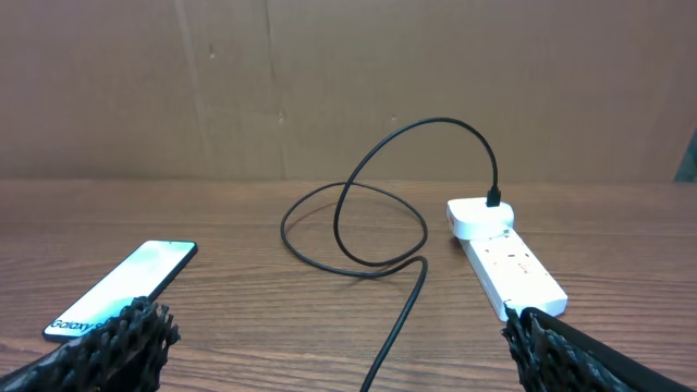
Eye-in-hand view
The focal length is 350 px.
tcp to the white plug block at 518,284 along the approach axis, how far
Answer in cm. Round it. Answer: I'd say 20 centimetres.
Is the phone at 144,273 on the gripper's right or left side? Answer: The phone at 144,273? left.
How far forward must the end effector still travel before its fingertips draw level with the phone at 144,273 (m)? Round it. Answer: The phone at 144,273: 0.25 metres.
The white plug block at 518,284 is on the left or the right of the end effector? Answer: From what I can see, right.
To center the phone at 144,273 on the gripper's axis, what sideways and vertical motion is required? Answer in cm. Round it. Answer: Go 23 centimetres left and 17 centimetres down.
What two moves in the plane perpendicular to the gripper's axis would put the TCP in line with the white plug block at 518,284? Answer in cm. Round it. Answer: It's 16 centimetres right and 15 centimetres down.
